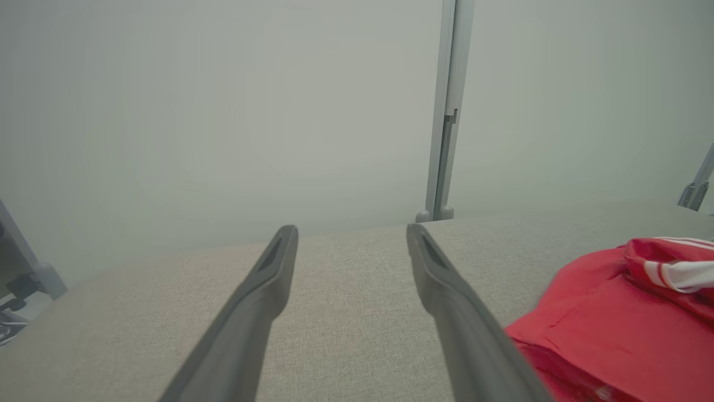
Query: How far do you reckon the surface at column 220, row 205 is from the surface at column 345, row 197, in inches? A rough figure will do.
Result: 12
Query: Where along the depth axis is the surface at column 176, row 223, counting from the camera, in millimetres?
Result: 650
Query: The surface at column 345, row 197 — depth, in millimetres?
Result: 706
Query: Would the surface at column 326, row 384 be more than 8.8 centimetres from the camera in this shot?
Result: yep
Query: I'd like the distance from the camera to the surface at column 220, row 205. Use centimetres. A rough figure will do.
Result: 65
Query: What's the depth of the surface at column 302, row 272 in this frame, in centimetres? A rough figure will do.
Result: 34
